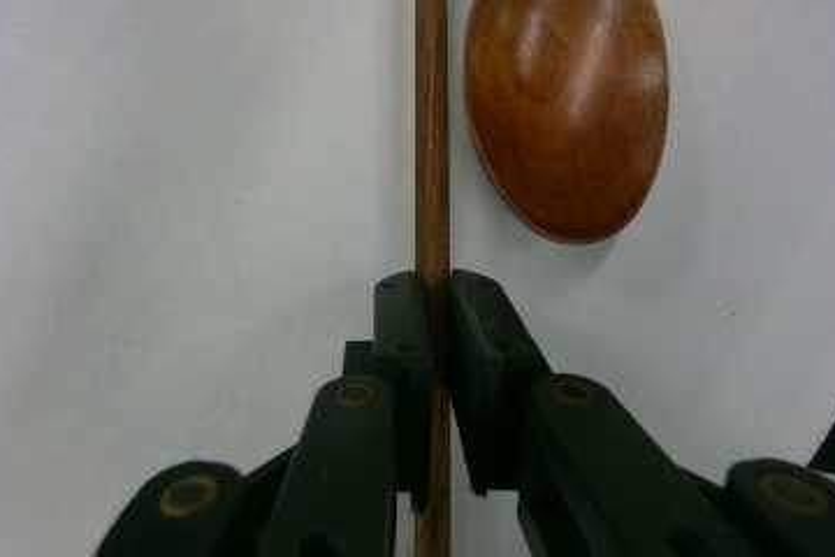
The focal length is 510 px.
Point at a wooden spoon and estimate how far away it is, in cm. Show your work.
Location: (567, 119)
Endpoints: (469, 123), (666, 123)
Apparent size = 666 - 469 = 197 px
True size ≈ 4.0 cm
Distance from the camera = focal length * true size / apparent size = 510 * 4.0 / 197 = 10.4 cm
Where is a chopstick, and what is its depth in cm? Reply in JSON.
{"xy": [430, 140], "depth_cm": 9.5}
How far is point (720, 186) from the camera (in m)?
0.116
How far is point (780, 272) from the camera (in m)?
0.117
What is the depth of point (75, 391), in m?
0.117
